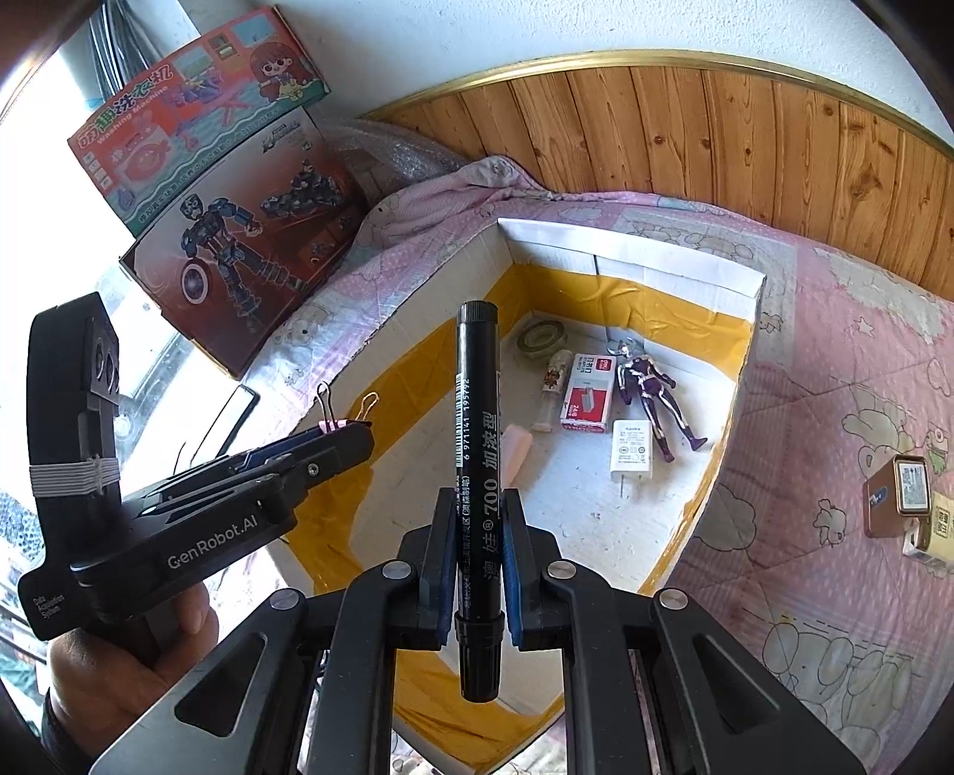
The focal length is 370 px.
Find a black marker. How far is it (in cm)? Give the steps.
Position in the image: (478, 622)
Opposite edges: (457, 501), (499, 501)
Size in pixels = 499 - 457 = 42 px
True size: about 1.2 cm
Distance = focal length * true size / size in pixels = 370 * 1.2 / 42 = 10.6 cm
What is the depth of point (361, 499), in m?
0.295
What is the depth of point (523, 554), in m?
0.086
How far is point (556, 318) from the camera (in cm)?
34.8
